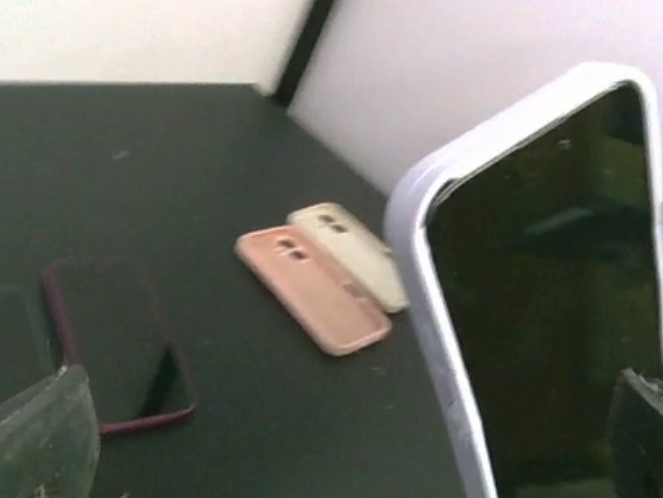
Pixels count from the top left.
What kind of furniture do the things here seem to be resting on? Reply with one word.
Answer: Table
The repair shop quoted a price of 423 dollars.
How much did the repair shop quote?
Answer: 423 dollars
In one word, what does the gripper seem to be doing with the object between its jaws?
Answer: Holding
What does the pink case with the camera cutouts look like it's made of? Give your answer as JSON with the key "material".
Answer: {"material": "silicone or soft plastic"}
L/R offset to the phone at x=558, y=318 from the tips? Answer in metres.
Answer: right by 0.052
